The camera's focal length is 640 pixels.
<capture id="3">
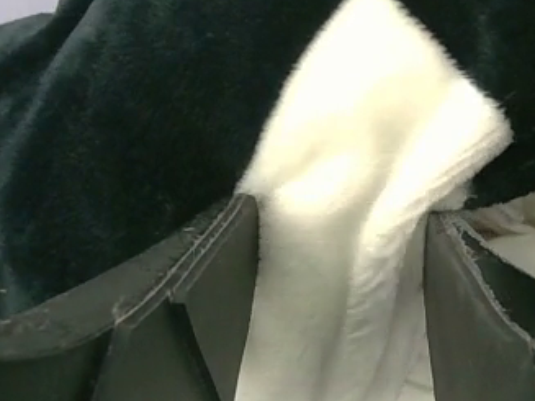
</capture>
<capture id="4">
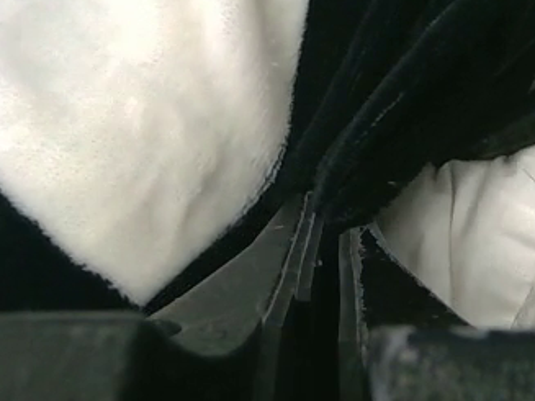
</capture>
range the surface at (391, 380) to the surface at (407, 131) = 0.112 meters
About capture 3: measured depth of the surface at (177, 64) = 0.147 meters
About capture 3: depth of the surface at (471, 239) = 0.106 meters
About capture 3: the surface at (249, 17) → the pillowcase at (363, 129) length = 0.036 meters
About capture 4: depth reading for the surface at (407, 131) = 0.138 meters
